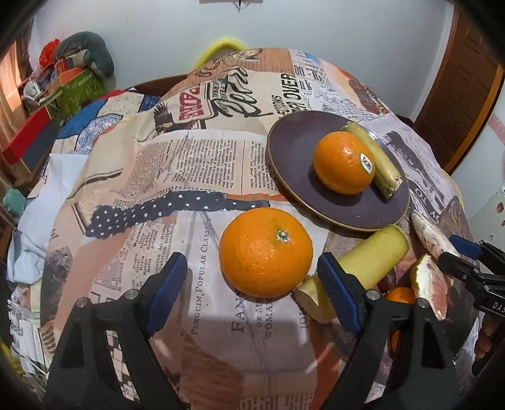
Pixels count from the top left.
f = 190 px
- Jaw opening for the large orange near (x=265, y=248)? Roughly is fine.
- It's about 2 in across.
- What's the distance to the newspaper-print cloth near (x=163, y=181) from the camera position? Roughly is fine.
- It's about 7 in away.
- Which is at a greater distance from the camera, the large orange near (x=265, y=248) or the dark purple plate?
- The dark purple plate, by depth.
